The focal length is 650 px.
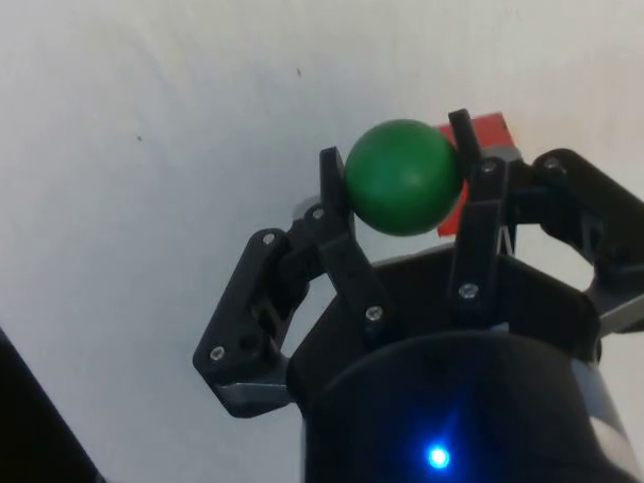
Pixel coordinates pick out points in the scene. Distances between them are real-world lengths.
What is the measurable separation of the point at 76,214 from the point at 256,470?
0.299 meters

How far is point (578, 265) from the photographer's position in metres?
0.449

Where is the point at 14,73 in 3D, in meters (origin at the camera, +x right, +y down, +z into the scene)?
(-0.186, -0.101, 0.397)

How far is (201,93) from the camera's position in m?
0.396

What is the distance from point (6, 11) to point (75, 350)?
27.1 cm

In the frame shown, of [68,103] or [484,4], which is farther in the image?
[68,103]

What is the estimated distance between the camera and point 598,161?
404 millimetres

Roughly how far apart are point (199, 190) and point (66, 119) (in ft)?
0.303

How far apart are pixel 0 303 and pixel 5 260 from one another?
0.046 m

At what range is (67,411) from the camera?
0.576 m

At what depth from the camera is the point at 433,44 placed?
0.369m

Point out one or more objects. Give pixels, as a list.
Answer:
- red cube [481,132]

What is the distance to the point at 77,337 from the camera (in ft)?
1.716

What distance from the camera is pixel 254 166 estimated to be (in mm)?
422

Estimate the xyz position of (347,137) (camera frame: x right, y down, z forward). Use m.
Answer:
(0.016, -0.065, 0.406)

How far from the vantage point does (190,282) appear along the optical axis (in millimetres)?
481

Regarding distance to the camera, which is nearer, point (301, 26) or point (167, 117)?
point (301, 26)

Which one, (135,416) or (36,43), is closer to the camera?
(36,43)
